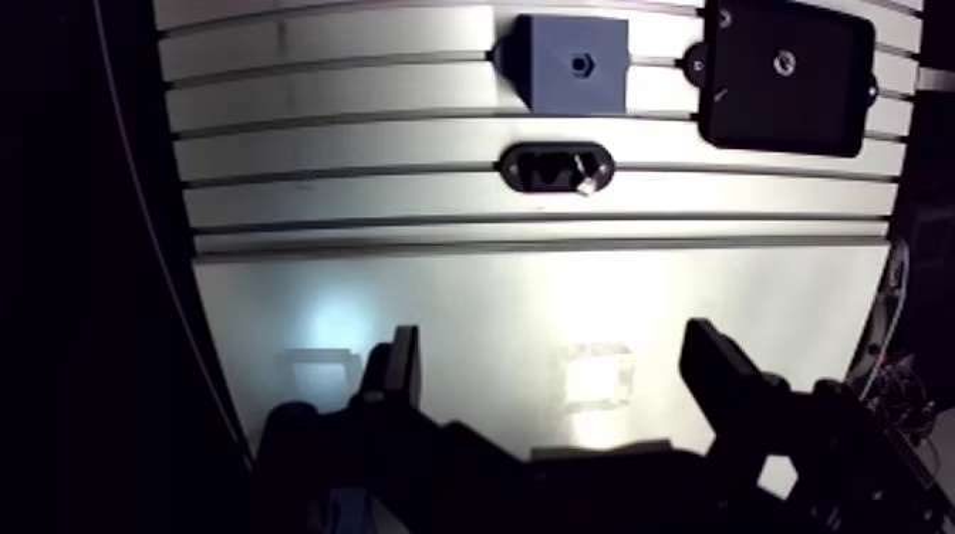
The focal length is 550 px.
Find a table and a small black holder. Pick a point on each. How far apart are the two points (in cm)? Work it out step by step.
Table: pixel (357, 141), depth ≈ 47.1 cm
Small black holder: pixel (540, 168), depth ≈ 47.5 cm
Offset in the image plane ≈ 16.5 cm
Depth offset = 47.5 − 47.1 = 0.4 cm
Straight-line distance = √(offset in the image plane² + depth offset²) = √(16.5² + 0.4²) = 16.5 cm
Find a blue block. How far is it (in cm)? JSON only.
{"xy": [547, 87], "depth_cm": 38.4}
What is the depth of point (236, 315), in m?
0.536
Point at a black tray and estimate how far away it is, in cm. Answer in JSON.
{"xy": [810, 105], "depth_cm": 44.8}
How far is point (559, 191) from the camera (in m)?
0.479
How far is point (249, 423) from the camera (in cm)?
60.7
